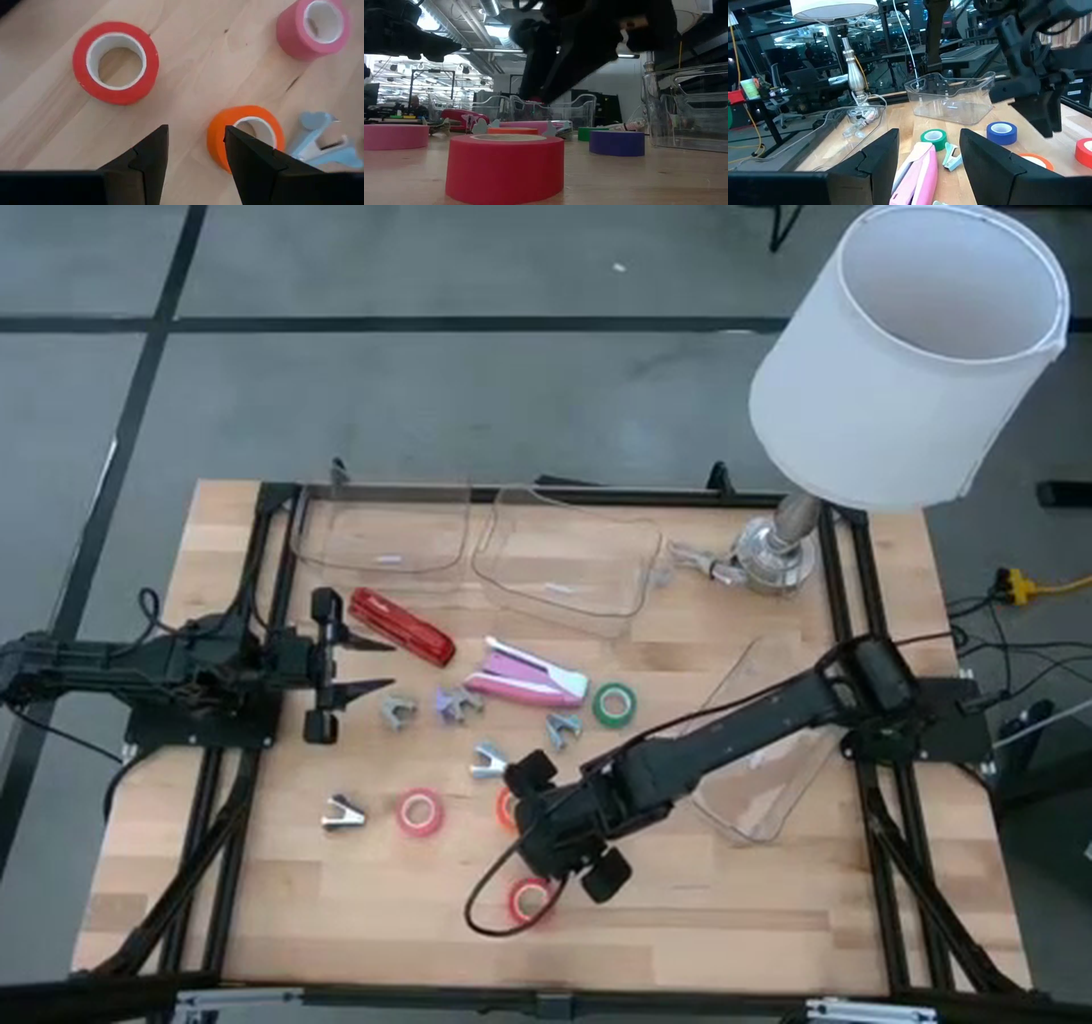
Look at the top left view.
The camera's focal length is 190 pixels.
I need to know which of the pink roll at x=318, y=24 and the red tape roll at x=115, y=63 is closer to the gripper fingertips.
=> the red tape roll
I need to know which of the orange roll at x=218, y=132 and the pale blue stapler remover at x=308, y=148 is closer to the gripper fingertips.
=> the orange roll
